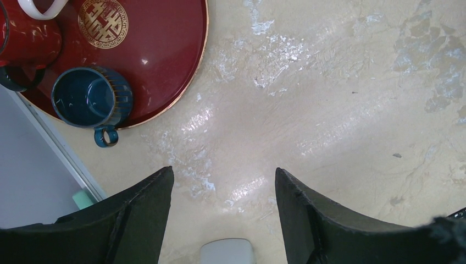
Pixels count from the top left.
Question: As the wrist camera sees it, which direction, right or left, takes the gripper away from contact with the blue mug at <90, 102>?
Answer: right

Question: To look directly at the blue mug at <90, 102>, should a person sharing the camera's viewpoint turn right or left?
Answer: left

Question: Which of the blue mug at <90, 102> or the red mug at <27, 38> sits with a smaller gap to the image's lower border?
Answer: the blue mug

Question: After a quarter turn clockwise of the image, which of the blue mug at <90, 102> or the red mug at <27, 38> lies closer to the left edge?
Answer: the blue mug

